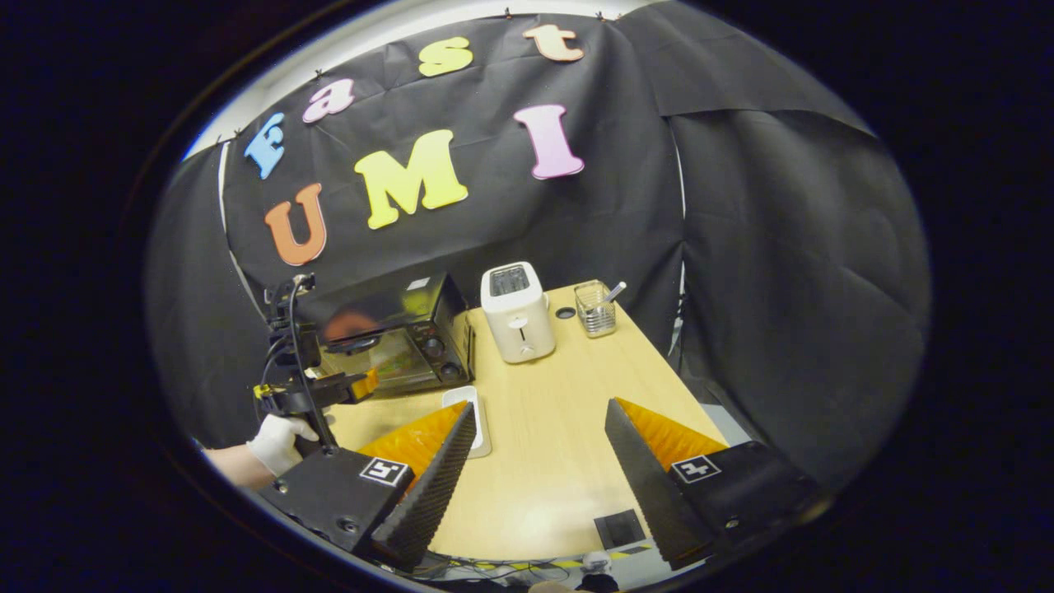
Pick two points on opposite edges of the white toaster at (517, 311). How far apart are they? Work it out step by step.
True span ≈ 12.7 cm
Edge pixels: (488, 320), (547, 304)
Apparent span = √((547 − 488)² + (320 − 304)²) = 61 px
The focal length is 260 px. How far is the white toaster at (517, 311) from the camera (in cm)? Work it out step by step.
Distance = focal length × true span ÷ apparent span = 260 × 12.7 ÷ 61 = 54.1 cm
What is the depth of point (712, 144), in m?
0.51
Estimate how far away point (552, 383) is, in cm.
51.1
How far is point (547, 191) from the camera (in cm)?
78.3
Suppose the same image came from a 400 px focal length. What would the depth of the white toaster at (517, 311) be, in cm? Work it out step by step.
Distance = focal length × true span ÷ apparent span = 400 × 12.7 ÷ 61 = 83.3 cm
